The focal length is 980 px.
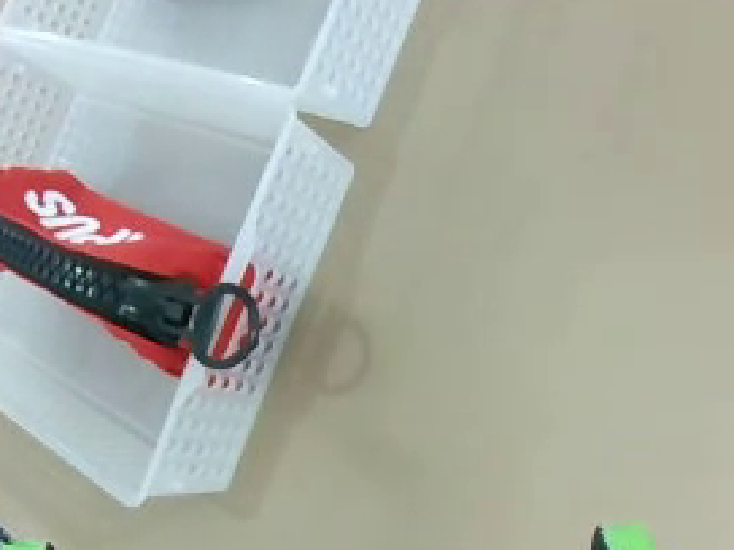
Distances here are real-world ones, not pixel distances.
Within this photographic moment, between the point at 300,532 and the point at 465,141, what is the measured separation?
0.216 m

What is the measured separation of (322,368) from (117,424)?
0.470ft

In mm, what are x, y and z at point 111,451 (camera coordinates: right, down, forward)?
(-139, 97, 521)

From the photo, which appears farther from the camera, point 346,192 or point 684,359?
point 346,192

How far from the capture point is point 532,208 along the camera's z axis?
0.464 meters

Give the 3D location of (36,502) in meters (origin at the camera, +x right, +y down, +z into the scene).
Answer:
(-0.213, 0.149, 0.601)

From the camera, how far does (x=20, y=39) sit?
60.2 cm

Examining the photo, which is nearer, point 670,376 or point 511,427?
point 670,376

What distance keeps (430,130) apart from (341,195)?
0.059 m

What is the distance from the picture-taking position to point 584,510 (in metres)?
0.416

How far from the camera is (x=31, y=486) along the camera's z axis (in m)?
0.607

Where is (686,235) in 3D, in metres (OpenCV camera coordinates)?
(0.142, -0.017, 0.420)

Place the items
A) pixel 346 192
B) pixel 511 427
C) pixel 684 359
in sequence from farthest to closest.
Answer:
pixel 346 192 > pixel 511 427 > pixel 684 359

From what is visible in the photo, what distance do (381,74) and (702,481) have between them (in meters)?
0.270

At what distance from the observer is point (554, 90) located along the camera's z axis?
0.471 metres

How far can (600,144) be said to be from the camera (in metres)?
0.452

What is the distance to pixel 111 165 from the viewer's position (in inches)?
24.91

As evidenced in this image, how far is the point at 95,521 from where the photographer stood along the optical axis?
0.570m

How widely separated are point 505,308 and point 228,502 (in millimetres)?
187

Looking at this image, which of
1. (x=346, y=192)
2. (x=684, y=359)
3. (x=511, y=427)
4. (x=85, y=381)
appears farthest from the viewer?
(x=85, y=381)

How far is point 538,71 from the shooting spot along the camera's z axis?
478 millimetres

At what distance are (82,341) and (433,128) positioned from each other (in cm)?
26.8

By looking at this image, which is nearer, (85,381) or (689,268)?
(689,268)
